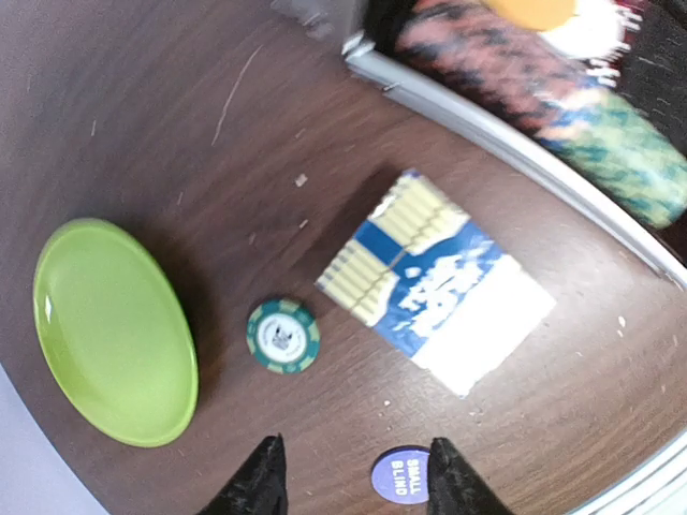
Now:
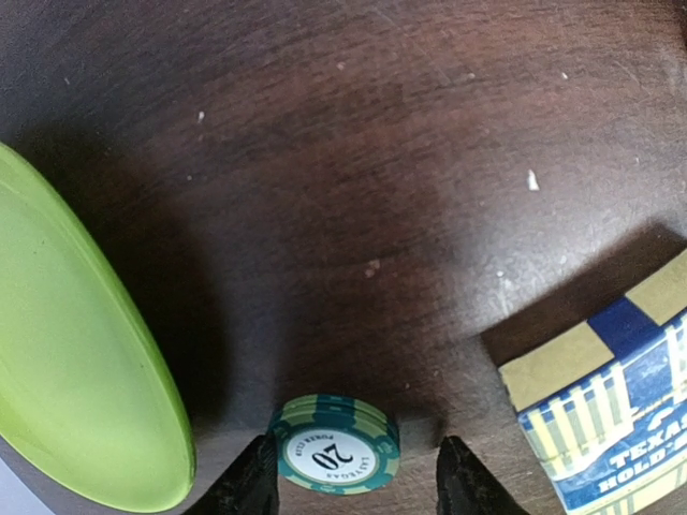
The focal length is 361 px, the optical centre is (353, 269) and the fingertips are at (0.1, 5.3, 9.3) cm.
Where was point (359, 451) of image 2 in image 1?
[292, 327]
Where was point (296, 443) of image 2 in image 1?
[261, 334]
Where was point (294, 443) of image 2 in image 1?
[260, 335]
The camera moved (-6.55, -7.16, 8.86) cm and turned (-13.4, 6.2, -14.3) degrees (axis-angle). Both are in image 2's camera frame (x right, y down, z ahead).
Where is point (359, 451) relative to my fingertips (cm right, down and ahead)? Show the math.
In image 1: (292, 327)
Lens distortion: large, but it has little effect on this depth
With the camera's turn undone = (292, 327) rotated by (13.4, -6.2, 14.3) degrees = (249, 221)
Shift in y = 221 − 451 = -230 px
Pixels from centre = 221 − 269 = -48 px
Depth = (focal length × move down − pixels from centre × move ahead) / shift = (361 × (-7.16) − (-48) × 8.86) / (-230) = (-2584.76 − (-425.28)) / (-230) = -2159.48 / (-230) = 9.4 cm
Right of the camera ≈ 0.2 cm
Down from the camera ≈ 5.2 cm
Offset = (right, down, depth) − fingertips = (0.2, 5.2, 9.4) − (0.1, 5.3, 9.3) = (0.1, -0.1, 0.1) cm
Between the fingers? yes
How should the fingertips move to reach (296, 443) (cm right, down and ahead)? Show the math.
In image 1: (261, 334)
Lens distortion: large, but it has little effect on this depth
With the camera's turn undone = (261, 334) rotated by (13.4, -6.2, 14.3) degrees = (216, 220)
Shift in y = 220 − 443 = -223 px
Pixels from centre = 220 − 269 = -49 px
Depth = (focal length × move down − pixels from centre × move ahead) / shift = (361 × (-7.16) − (-49) × 8.86) / (-223) = (-2584.76 − (-434.14)) / (-223) = -2150.62 / (-223) = 9.6 cm
Right of the camera ≈ -1.6 cm
Down from the camera ≈ 5.1 cm
Offset = (right, down, depth) − fingertips = (-1.6, 5.1, 9.6) − (0.1, 5.3, 9.3) = (-1.7, -0.2, 0.3) cm
Between the fingers? yes
